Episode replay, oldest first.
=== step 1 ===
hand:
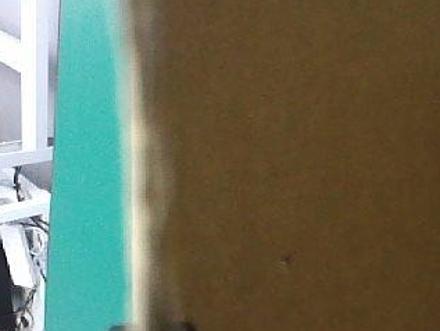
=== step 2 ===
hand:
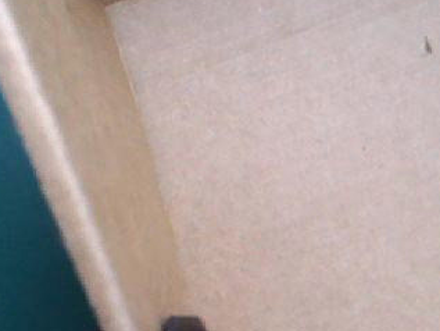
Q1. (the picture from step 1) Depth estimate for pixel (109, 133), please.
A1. Around 55.1 cm

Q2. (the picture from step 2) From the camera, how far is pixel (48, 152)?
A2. Around 8.6 cm

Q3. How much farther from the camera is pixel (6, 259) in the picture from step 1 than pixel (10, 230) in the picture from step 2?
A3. 236.5 cm

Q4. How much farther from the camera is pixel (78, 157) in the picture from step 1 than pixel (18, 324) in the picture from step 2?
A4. 42.5 cm

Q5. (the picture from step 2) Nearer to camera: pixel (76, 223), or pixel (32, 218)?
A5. Pixel (76, 223)

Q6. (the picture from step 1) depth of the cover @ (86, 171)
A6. Around 58.9 cm

